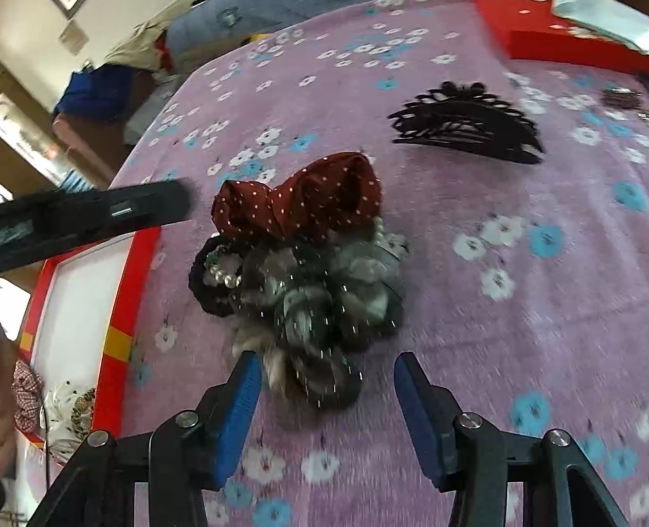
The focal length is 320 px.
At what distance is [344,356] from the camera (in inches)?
5.10

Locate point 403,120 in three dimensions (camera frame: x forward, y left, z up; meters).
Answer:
(0.201, -0.055, 0.101)

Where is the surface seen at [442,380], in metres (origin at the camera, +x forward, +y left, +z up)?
(0.142, -0.059, -0.058)

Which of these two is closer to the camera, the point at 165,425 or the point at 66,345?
the point at 165,425

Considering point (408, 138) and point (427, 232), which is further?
point (408, 138)

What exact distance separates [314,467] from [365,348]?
7.1 cm

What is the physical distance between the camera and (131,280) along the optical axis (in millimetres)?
252

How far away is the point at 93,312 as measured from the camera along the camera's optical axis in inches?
10.87

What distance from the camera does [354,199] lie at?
0.505 feet

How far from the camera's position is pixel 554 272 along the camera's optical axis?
0.14 metres

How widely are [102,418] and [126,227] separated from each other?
19.1 centimetres

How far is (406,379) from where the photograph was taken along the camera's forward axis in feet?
0.33

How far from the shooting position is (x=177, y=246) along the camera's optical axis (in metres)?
0.27

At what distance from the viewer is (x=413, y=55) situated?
295 millimetres

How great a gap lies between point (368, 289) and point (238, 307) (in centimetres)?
8.6

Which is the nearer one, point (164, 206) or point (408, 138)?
point (164, 206)

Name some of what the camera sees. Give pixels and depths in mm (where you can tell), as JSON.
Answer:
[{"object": "cloth-covered worktop", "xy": [564, 312], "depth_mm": 131}, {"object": "scrunchie", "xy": [214, 282], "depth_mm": 218}, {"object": "open tray", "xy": [122, 333], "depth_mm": 230}, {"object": "hair comb", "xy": [466, 125], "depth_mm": 189}, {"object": "flat box", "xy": [559, 37]}, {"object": "bow", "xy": [302, 202], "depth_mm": 150}]

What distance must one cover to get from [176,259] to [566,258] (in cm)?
29.9
